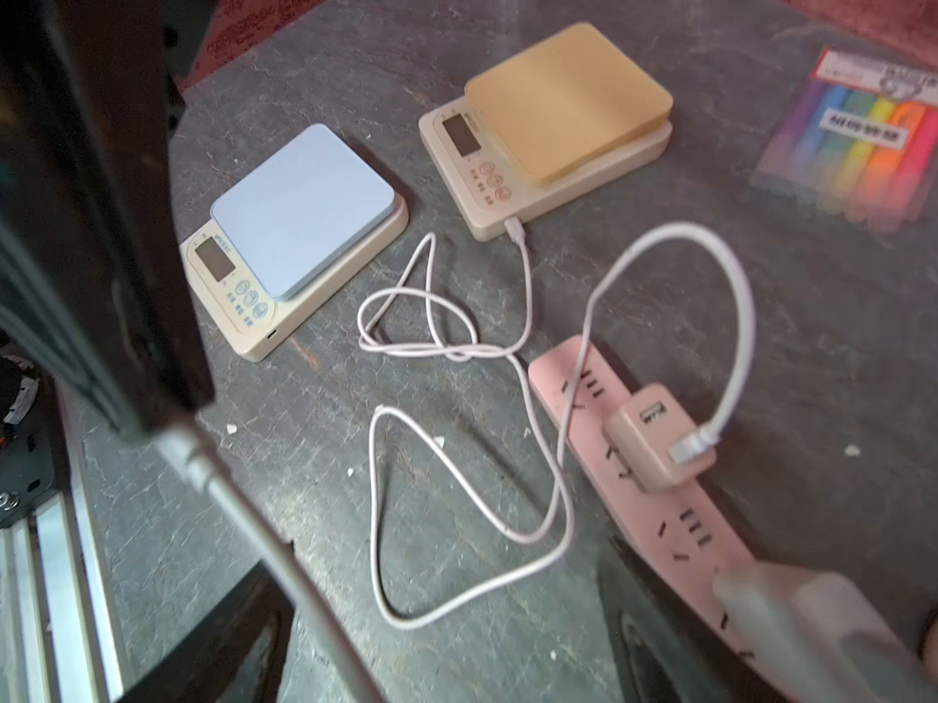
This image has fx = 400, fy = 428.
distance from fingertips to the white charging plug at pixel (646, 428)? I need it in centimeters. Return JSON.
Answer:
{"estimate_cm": 12.9}
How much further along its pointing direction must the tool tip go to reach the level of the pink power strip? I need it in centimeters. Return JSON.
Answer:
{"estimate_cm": 8.2}
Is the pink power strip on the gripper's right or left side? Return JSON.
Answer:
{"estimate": "right"}
